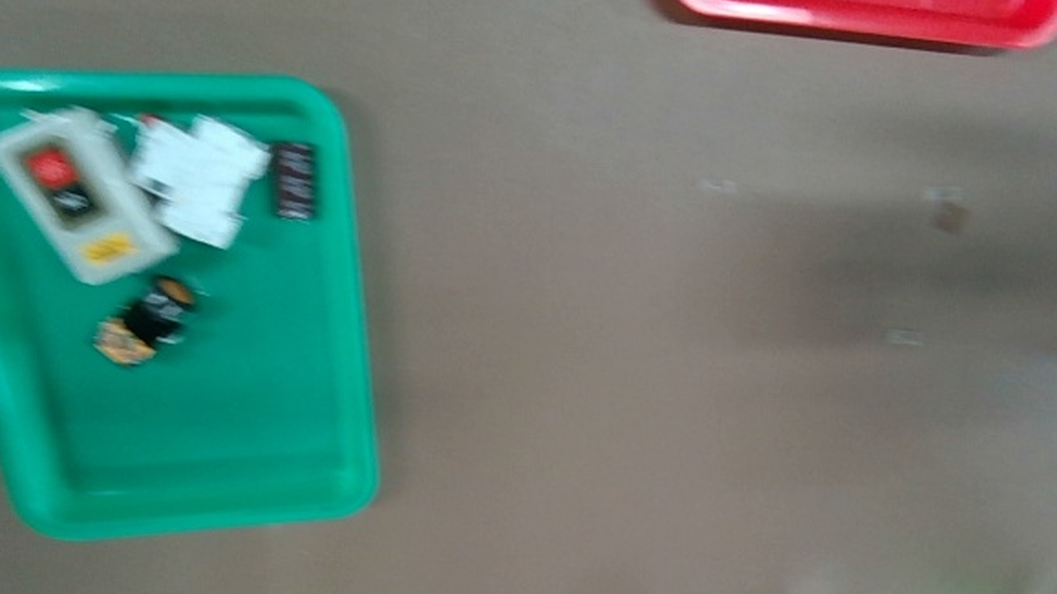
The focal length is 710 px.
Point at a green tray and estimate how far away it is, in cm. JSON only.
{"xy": [245, 426], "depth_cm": 56.8}
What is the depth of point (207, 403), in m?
0.555
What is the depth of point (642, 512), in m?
0.682
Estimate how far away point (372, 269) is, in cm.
54.6
